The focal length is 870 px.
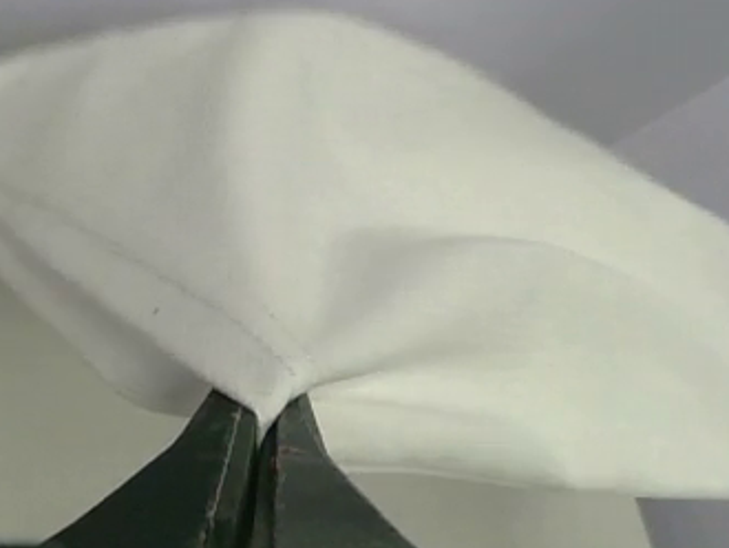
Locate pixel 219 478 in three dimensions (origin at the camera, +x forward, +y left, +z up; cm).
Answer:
(9.4, 1.6, -2.3)

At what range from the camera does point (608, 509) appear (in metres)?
0.860

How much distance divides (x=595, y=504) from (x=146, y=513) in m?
0.826

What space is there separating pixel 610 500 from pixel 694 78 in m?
0.411

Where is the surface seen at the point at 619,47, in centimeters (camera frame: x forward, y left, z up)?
(71.9, -20.4, 18.2)

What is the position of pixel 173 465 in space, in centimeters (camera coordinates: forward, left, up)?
(9.8, 2.2, -2.2)

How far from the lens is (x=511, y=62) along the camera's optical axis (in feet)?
2.250

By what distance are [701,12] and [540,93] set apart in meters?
0.137

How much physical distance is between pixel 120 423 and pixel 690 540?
0.634 meters

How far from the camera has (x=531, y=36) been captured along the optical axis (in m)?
0.653

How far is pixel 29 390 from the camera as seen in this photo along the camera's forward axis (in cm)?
51.6

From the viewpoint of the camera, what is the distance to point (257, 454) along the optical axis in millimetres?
107

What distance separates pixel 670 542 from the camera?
36.36 inches

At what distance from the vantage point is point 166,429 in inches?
22.37

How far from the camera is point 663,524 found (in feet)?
3.048

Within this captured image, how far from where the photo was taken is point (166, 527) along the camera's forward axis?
0.080m
